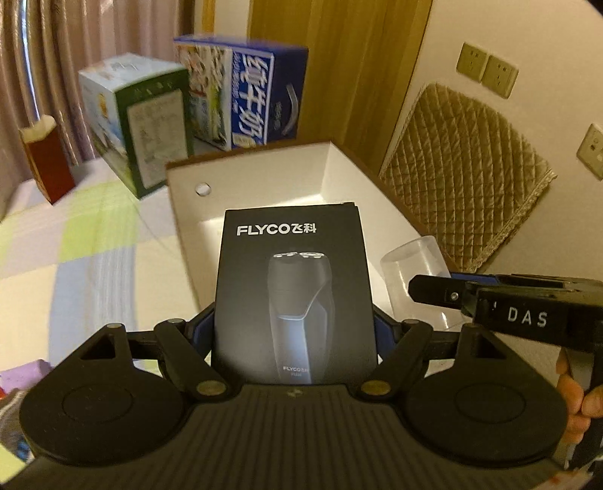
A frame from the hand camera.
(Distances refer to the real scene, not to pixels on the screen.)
- Kindly provide the distance between the spot at (510, 254) and the spot at (533, 207). Answer in a sentence.
- I'd say 16.4 cm.
- The spot at (135, 325) to the spot at (127, 326), how far? Tell me briefly.
- About 1.2 cm, straight-line.
- what is distance of the spot at (250, 201) to the camera
Tell me briefly.
- Close to 42.3 cm.
- Can you tell how much farther the camera is from the spot at (510, 254) than from the spot at (385, 300)? Tell me briefly.
- About 22.8 cm further away.
- Give the depth of the spot at (533, 207) relative to the camera. Tell me briefly.
- 46.5 cm from the camera.
- Give me the depth of the spot at (258, 120). Tell me briefly.
- About 44.3 cm from the camera.
- Camera-to-spot at (135, 325) range? Tell me briefly.
- Somewhere near 29.5 cm.
